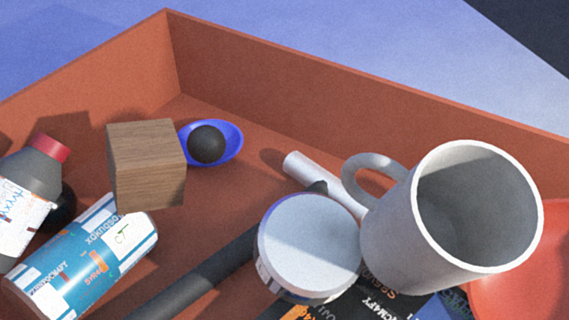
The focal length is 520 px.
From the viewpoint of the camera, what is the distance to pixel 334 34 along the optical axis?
2.637ft

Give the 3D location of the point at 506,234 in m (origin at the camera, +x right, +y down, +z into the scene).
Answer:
(0.143, 0.048, 0.338)

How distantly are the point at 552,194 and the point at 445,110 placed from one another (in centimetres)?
11.8

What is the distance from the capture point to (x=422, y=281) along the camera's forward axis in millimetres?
341

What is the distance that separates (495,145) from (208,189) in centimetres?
28.9

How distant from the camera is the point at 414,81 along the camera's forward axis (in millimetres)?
707

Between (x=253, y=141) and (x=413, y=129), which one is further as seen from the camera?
(x=253, y=141)

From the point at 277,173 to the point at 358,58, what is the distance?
10.49 inches

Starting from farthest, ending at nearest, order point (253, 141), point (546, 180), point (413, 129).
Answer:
point (253, 141) → point (413, 129) → point (546, 180)

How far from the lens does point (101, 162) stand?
0.59 m

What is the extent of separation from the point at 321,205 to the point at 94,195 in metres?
0.28

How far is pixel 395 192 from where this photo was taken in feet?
1.10

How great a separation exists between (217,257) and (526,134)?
286 mm

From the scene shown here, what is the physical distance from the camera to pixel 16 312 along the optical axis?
17.76 inches

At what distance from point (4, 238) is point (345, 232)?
262mm

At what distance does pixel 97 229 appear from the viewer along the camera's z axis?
436mm

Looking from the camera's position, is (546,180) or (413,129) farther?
(413,129)

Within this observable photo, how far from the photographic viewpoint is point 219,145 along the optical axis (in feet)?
1.79

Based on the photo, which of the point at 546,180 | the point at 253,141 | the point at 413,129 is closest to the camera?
the point at 546,180

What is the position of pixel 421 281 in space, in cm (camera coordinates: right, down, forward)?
(9.0, 8.0, 34.1)

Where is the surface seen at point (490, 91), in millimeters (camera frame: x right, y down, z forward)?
(269, -89, 686)

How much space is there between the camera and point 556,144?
433 mm
